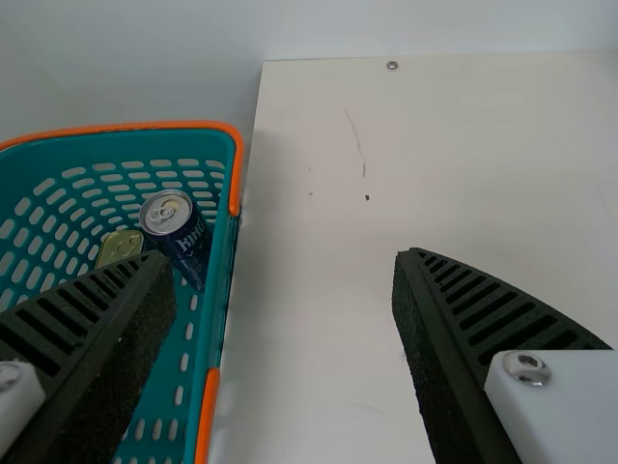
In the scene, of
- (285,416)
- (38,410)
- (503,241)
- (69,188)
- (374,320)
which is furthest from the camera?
(69,188)

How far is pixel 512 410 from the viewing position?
62 mm

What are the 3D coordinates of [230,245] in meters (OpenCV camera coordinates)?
(-0.069, 0.017, 0.329)

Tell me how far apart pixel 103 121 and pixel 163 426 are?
465 millimetres

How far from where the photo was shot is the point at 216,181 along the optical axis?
450mm

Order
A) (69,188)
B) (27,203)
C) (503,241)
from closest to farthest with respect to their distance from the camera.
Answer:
(503,241), (27,203), (69,188)

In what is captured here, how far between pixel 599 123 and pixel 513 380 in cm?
47.4

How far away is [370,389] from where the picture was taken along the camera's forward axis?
0.972 ft

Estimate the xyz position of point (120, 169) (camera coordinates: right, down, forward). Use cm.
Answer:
(-22.5, -6.7, 44.6)

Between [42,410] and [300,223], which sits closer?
[42,410]

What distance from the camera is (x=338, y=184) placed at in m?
0.40

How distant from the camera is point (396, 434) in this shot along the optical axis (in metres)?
0.28

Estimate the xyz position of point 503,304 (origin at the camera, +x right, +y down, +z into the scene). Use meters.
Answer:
(0.047, 0.019, 0.091)

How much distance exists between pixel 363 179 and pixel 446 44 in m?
0.23

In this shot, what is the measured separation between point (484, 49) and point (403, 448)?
46.8 cm

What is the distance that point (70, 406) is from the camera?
6.4 centimetres

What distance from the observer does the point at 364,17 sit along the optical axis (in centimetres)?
45.2

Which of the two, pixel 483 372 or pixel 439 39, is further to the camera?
pixel 439 39

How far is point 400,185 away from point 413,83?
15.7cm

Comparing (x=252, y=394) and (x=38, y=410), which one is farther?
(x=252, y=394)

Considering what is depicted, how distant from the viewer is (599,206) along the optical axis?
362mm

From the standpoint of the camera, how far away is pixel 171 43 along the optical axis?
488 millimetres

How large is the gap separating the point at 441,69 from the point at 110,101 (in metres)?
0.48
